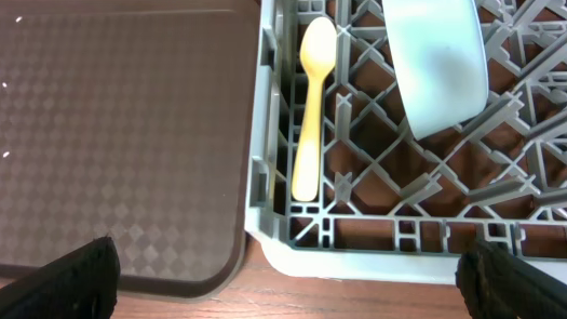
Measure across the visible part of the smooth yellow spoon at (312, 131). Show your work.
True span ≈ 15.5 cm
Edges: (308, 200), (320, 17)
Span in pixels = sqrt((320 - 308)^2 + (200 - 17)^2) = 183 px
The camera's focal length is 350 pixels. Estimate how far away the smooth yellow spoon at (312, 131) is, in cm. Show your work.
Distance = focal length * true span / span in pixels = 350 * 15.5 / 183 = 29.6 cm
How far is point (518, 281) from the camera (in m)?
0.072
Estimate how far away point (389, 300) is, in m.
0.275
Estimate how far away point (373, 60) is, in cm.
32.3
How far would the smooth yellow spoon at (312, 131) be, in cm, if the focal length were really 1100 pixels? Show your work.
Distance = focal length * true span / span in pixels = 1100 * 15.5 / 183 = 93.2 cm
